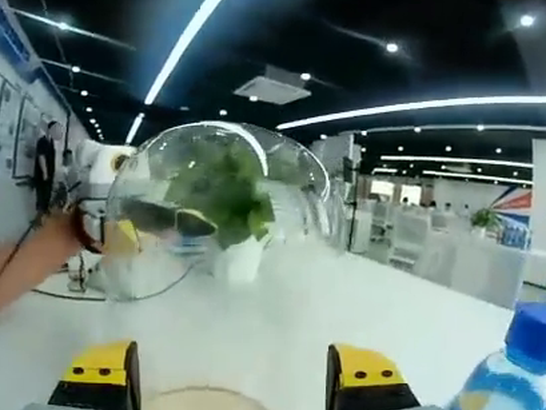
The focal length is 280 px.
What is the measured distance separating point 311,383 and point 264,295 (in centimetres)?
31.4

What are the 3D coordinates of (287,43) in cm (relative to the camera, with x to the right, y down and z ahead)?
(23.4, -193.7, 300.8)

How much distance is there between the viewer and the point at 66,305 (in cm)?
37.1

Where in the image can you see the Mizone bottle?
[509, 402]

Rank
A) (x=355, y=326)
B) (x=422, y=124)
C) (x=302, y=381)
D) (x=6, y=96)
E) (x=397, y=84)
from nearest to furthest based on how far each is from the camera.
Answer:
(x=302, y=381) < (x=355, y=326) < (x=6, y=96) < (x=397, y=84) < (x=422, y=124)

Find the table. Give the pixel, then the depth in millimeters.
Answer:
(382, 309), 612 millimeters

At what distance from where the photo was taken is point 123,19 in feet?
8.02

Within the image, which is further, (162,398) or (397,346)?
(397,346)

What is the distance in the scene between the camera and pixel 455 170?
4097mm

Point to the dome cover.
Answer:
[211, 209]

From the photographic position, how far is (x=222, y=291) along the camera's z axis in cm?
60.4

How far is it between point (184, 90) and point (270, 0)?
2.74 meters

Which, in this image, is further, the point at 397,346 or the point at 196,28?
the point at 196,28

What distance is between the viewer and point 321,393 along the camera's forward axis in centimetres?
30.0

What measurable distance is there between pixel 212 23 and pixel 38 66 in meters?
2.57

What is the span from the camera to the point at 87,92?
169.38 inches

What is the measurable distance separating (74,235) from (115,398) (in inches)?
13.12

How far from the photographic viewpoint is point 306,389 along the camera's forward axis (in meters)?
0.31

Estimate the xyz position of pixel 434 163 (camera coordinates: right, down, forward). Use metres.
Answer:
(2.855, -0.717, 4.342)

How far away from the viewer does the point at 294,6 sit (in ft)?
7.66
